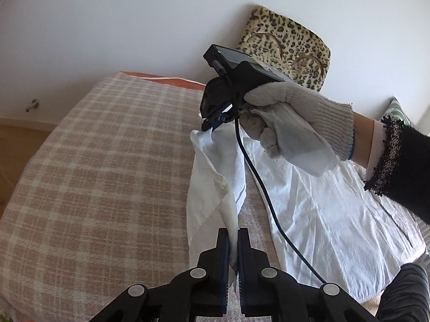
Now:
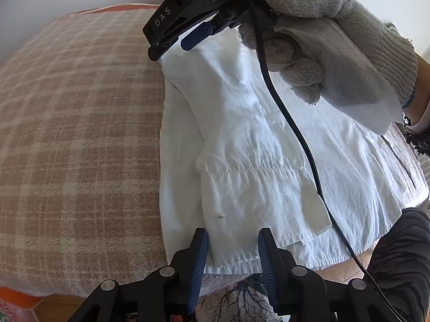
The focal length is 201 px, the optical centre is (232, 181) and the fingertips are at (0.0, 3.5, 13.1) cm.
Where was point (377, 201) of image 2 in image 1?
[383, 262]
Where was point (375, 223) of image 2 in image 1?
[382, 278]
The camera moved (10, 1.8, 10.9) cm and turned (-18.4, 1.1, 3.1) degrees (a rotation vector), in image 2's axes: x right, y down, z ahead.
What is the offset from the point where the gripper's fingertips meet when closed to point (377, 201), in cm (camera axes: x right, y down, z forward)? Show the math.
Match in image 1: (383, 262)
Lens distortion: too large to triangulate
Depth ≈ 22.1 cm
Right of the camera ≈ 19.9 cm
Down from the camera ≈ 2.7 cm
Offset = (right, down, depth) − fingertips = (19.9, 2.7, 22.1) − (0.0, 3.5, 13.1) = (19.9, -0.8, 9.0) cm
Between the fingers? no
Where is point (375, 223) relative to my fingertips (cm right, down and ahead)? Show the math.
Match in image 1: (382, 278)
Lens distortion: too large to triangulate
Depth ≈ 20.4 cm
Right of the camera ≈ 18.3 cm
Down from the camera ≈ 5.3 cm
Offset = (right, down, depth) − fingertips = (18.3, 5.3, 20.4) − (0.0, 3.5, 13.1) = (18.3, 1.8, 7.3) cm
Between the fingers? no
